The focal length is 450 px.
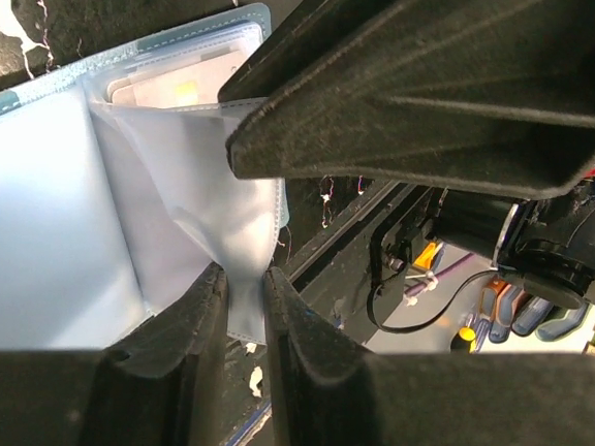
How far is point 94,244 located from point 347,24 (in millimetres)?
103

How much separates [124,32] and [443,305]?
515 millimetres

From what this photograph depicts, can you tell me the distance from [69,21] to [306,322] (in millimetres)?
106

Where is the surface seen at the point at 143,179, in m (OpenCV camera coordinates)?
(-0.048, -0.014, 0.134)

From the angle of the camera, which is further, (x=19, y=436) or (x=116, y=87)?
(x=116, y=87)

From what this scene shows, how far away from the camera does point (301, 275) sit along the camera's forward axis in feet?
0.922

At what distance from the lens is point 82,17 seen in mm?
122

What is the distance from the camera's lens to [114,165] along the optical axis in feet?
0.445

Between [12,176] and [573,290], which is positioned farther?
[573,290]

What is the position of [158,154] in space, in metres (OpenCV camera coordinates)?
(-0.041, -0.020, 0.128)

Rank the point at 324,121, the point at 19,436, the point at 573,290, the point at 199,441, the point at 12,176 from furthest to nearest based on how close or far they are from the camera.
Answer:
the point at 573,290, the point at 12,176, the point at 324,121, the point at 199,441, the point at 19,436

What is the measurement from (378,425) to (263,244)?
0.105 m

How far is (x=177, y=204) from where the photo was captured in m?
0.134

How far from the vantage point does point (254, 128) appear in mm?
90

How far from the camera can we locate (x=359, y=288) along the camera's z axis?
0.353m

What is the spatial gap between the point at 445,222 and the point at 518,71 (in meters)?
0.307

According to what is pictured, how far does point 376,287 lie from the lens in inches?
14.34

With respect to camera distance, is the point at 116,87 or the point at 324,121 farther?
the point at 116,87

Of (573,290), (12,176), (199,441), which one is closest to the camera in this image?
(199,441)

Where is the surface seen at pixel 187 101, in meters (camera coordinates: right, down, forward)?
(-0.040, -0.044, 0.157)

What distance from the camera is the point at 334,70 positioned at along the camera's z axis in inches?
3.33

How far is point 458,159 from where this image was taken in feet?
0.357

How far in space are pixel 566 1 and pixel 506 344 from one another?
2.604 feet
